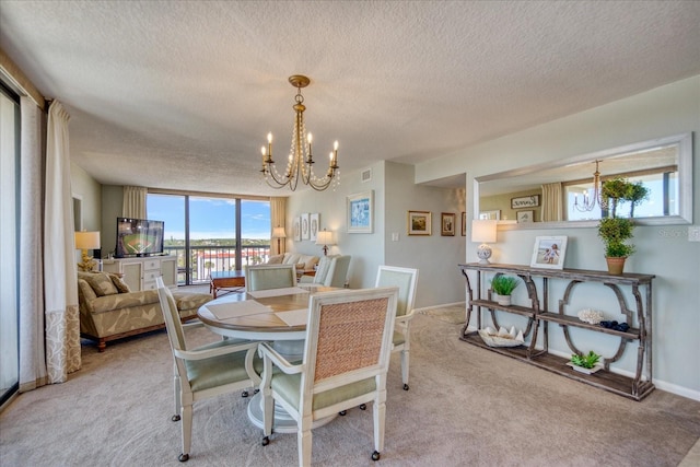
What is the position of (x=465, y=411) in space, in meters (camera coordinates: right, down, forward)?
(0.78, 1.20, 2.08)

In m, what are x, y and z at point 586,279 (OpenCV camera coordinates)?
(1.95, 0.38, 2.55)

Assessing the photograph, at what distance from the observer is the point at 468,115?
2.88 m

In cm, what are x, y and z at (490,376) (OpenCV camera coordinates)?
(118, 121, 261)

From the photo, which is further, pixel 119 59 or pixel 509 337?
pixel 509 337

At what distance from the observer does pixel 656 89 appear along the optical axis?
7.84 feet

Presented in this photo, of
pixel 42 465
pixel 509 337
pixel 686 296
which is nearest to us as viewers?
pixel 42 465

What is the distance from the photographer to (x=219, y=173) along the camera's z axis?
5.50 metres

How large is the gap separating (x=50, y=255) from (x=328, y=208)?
4294 millimetres

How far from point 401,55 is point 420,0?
0.44 m

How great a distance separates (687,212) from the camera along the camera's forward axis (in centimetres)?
226

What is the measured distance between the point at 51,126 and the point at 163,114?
0.82m

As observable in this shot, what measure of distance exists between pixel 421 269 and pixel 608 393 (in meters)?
2.78

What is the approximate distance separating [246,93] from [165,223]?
6183mm

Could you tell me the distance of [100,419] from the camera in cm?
200

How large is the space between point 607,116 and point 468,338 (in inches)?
98.5

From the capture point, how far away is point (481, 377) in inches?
102

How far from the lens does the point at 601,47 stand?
1.85m

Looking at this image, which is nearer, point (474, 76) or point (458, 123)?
point (474, 76)

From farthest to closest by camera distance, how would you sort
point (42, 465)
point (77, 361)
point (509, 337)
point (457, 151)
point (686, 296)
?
point (457, 151)
point (509, 337)
point (77, 361)
point (686, 296)
point (42, 465)

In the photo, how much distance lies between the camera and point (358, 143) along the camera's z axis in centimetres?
377

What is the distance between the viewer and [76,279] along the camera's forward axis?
2.69 meters

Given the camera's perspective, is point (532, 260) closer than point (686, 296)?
No
